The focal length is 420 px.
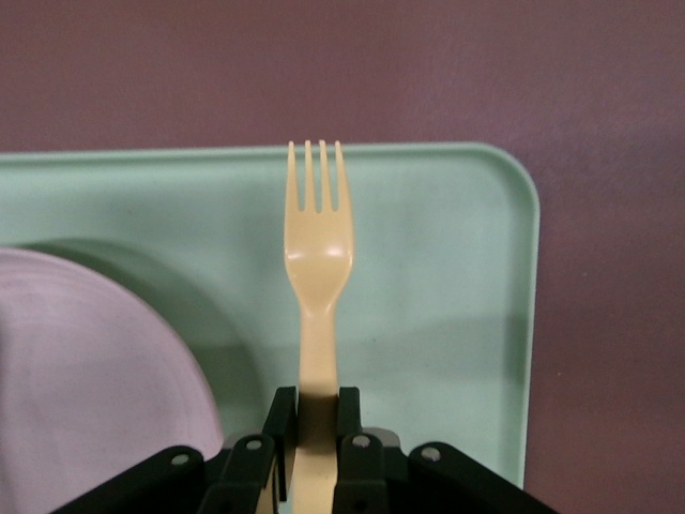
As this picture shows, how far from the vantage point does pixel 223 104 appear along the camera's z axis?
19.6cm

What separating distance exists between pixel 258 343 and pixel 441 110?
14.6 centimetres

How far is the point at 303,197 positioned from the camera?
17.6 cm

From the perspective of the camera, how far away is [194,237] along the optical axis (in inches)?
8.03

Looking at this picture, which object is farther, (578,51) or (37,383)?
(37,383)

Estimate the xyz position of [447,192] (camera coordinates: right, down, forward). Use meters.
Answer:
(0.050, -0.032, 0.201)

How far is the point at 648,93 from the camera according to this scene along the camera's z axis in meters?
0.195

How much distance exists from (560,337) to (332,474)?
0.144 metres

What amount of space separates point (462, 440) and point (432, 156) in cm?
15.1

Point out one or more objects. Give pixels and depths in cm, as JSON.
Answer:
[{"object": "pale-yellow fork", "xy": [316, 258], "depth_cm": 15.1}, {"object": "plate", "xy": [87, 365], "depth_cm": 21.3}, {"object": "light-green tray", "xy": [450, 301], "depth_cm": 21.0}]

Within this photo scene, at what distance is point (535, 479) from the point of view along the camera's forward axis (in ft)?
0.753

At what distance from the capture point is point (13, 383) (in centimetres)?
21.3

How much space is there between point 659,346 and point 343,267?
184 mm

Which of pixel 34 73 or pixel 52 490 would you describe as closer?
pixel 34 73

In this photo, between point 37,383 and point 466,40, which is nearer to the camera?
point 466,40

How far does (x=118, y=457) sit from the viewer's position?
0.727 ft

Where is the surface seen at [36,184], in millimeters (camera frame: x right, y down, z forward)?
(-150, -36, 200)

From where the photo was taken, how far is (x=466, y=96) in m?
0.196
